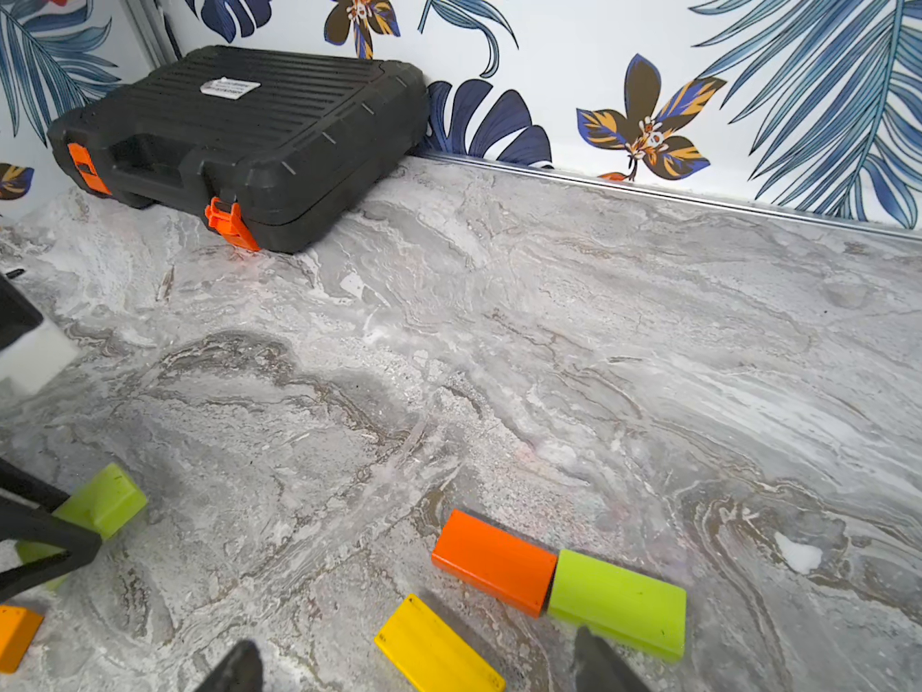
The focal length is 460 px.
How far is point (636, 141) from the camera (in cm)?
48.6
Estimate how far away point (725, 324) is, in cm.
35.2
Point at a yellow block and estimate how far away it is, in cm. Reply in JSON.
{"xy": [441, 668], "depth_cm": 21.5}
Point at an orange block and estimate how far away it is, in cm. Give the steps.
Location: (493, 559)
Edge pixels: (441, 534), (550, 588)
Size in pixels = √((550 - 441)² + (588 - 534)²) = 122 px
Real size ≈ 6.1 cm
Distance = focal length · real size / size in pixels = 460 · 6.1 / 122 = 23.0 cm
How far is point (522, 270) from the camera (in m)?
0.414
